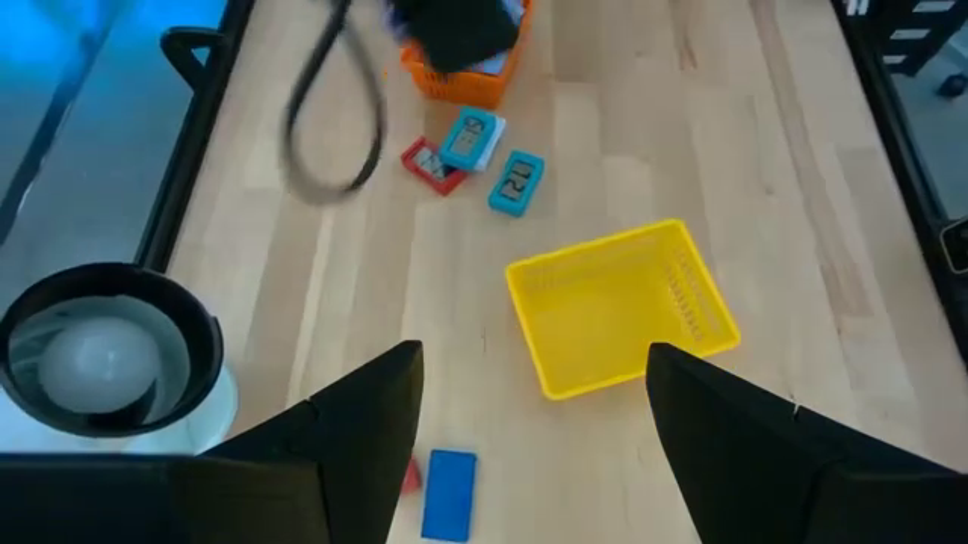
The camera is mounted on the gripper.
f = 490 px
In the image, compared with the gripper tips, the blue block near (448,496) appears lower.
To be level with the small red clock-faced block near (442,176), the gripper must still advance 39.6 cm.
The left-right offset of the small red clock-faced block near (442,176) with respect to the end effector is 5.8 cm left.
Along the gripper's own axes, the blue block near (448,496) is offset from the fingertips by 4.1 cm left, 22.3 cm down and 19.0 cm forward.
